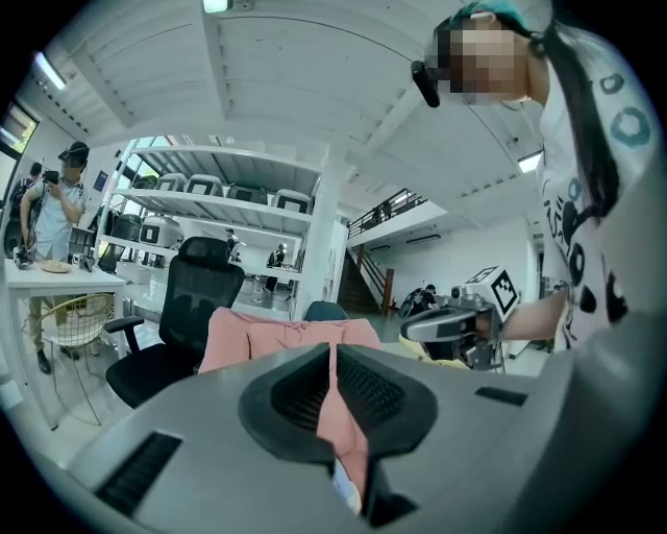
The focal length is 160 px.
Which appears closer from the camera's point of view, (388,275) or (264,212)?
(264,212)

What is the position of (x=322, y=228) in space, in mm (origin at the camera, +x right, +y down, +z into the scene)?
(-100, -395, 1585)

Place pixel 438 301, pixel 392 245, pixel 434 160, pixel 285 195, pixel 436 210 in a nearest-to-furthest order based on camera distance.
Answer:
pixel 285 195 < pixel 434 160 < pixel 436 210 < pixel 438 301 < pixel 392 245

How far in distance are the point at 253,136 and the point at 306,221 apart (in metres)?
1.537

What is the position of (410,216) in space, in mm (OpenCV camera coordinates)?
(1998, -1306, 3682)

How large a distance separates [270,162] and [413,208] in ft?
12.012

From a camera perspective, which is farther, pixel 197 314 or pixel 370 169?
pixel 370 169

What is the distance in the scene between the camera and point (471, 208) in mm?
2323

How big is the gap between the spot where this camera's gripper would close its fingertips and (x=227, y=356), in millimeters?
445

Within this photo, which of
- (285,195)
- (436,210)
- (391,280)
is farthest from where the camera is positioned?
(391,280)

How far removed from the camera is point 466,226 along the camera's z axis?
3236mm

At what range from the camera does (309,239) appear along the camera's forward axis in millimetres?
1068

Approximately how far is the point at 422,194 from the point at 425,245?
2755 mm

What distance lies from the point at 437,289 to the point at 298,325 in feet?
14.677

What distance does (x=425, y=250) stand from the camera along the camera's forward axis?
14.655 feet

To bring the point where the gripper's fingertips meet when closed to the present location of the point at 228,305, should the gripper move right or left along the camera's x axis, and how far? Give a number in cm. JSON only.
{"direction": "left", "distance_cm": 58.8}

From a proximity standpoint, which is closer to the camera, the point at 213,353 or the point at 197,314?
the point at 213,353

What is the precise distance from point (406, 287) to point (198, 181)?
5.539 meters

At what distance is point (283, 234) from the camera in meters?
1.606

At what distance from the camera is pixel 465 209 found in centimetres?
232.8

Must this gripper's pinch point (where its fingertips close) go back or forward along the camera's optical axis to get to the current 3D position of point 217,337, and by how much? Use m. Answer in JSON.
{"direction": "forward", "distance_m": 0.264}

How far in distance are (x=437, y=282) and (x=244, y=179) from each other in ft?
15.688

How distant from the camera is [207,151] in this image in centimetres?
87.5

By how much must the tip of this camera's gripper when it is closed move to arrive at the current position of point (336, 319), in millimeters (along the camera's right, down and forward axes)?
(25, 406, 1218)

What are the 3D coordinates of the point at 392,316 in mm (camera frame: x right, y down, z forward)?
(1540, 1268, 3772)

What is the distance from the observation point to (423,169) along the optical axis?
200.9 centimetres

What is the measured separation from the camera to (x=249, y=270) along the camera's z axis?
0.961 m
